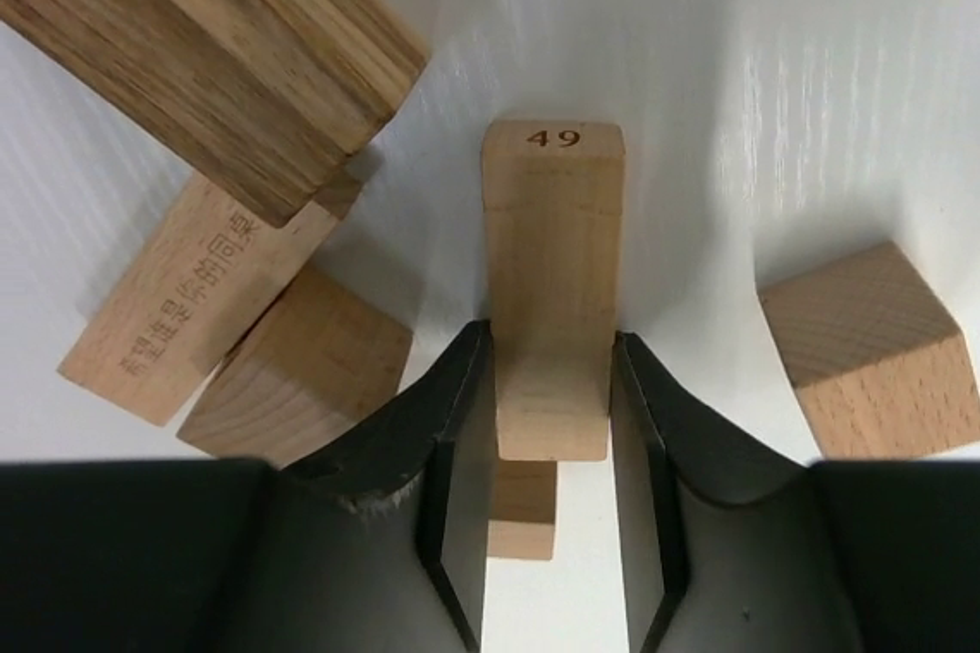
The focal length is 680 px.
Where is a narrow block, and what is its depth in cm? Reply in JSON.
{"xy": [872, 351], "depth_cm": 11.9}
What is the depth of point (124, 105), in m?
0.09
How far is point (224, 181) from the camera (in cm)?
10.0
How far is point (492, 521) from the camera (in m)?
0.15
